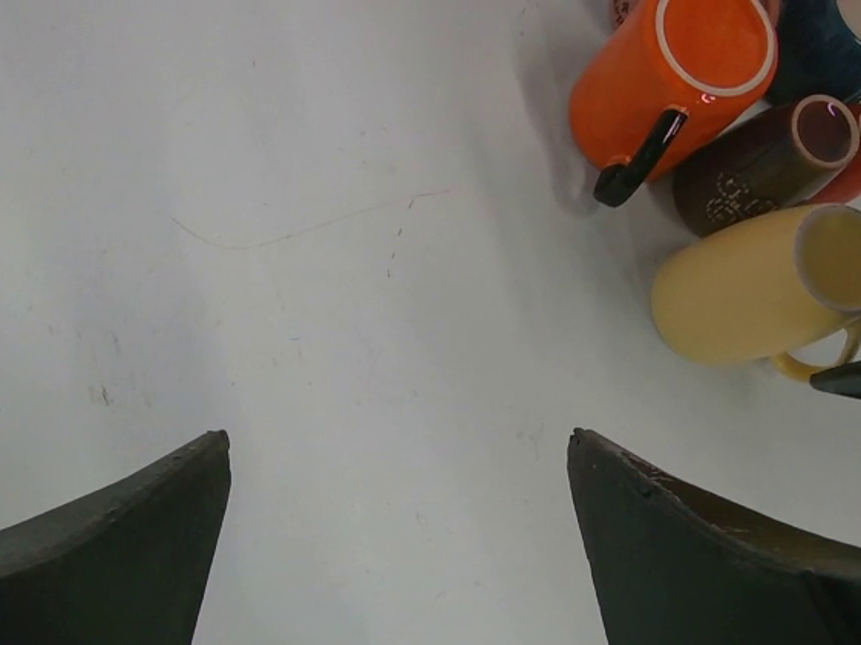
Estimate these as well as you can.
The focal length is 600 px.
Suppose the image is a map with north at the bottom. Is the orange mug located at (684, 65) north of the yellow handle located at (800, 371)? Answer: no
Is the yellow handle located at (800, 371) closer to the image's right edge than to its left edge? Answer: yes
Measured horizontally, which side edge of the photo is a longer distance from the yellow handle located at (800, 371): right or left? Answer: left
